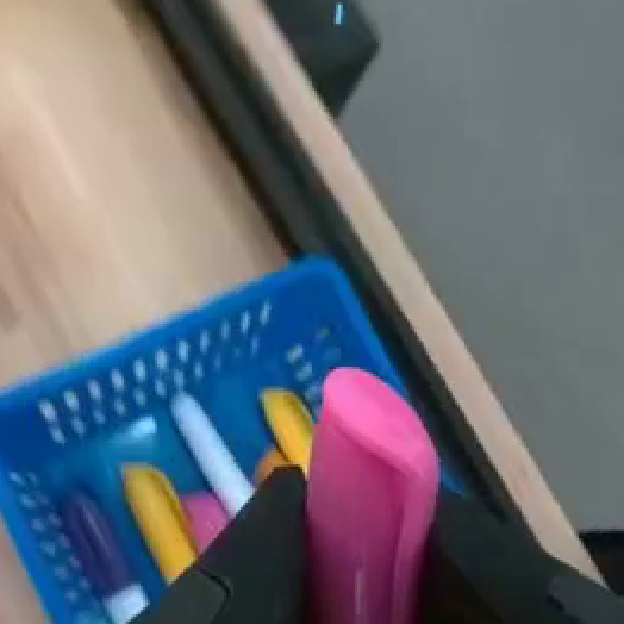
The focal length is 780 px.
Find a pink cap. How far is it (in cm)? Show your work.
Pixel: (372, 489)
Endpoints: (308, 524), (423, 539)
Size in pixels = √((423 − 308)² + (539 − 524)²) = 116 px
True size ≈ 1.3 cm
Depth = focal length × true size ÷ size in pixels = 780 × 1.3 ÷ 116 = 8.7 cm
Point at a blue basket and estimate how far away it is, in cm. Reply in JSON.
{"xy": [75, 425], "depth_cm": 23.0}
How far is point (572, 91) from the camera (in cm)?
142.9
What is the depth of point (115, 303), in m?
0.261
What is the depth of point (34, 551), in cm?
19.2
